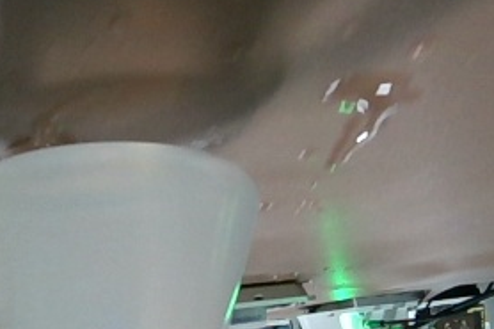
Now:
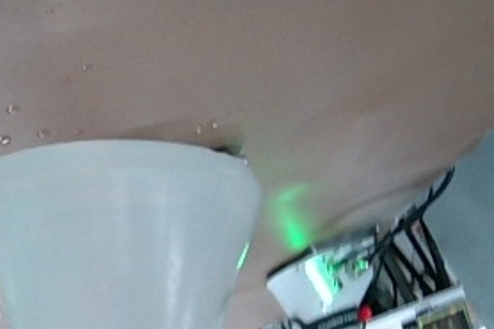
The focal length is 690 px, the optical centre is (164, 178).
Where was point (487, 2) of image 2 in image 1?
out of view
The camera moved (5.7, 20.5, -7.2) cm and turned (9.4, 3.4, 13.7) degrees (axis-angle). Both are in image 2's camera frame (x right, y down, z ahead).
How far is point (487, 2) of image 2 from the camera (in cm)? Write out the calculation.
Same point in image 1: out of view, so can't triangulate
Estimated depth ≈ 64.9 cm
